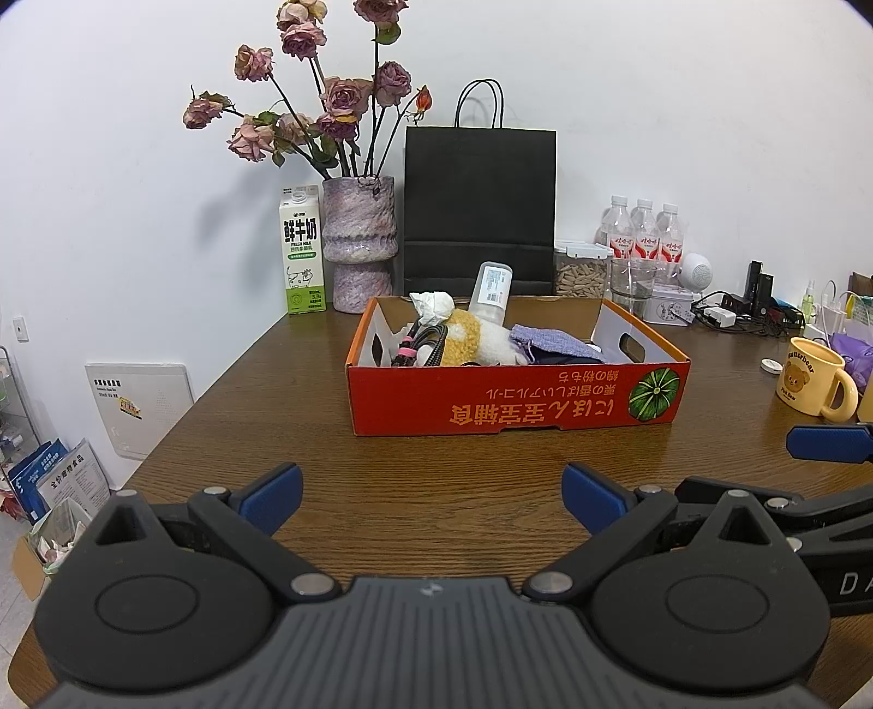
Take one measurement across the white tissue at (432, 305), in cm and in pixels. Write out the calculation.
Physical span: about 3.9 cm
Endpoints: (416, 311), (452, 299)
Apparent span = sqrt((452 - 416)^2 + (311 - 299)^2) = 38 px
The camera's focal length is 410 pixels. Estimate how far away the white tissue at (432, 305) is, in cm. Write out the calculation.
Depth = focal length * physical span / apparent span = 410 * 3.9 / 38 = 42.1 cm
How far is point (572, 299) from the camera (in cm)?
54.7
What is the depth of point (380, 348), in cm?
46.9
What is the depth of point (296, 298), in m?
0.714
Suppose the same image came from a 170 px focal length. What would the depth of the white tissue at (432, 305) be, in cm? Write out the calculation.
Depth = focal length * physical span / apparent span = 170 * 3.9 / 38 = 17.4 cm
